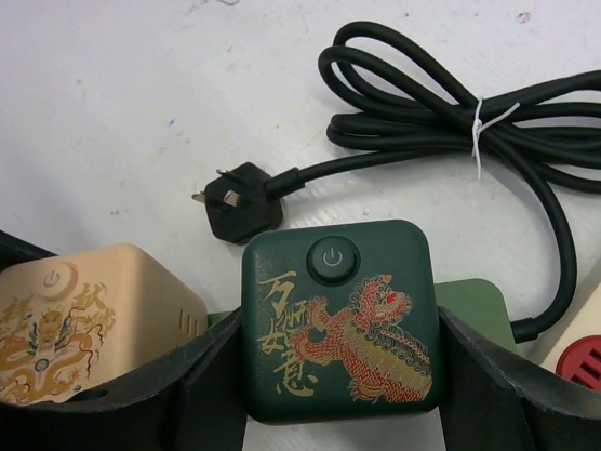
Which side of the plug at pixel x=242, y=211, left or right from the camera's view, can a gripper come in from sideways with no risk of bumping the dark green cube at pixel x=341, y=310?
Left
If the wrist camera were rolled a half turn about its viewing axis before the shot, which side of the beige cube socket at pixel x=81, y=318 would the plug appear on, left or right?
Left
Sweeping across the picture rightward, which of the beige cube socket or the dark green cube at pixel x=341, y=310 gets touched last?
The dark green cube
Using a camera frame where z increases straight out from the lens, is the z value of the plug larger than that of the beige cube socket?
Yes
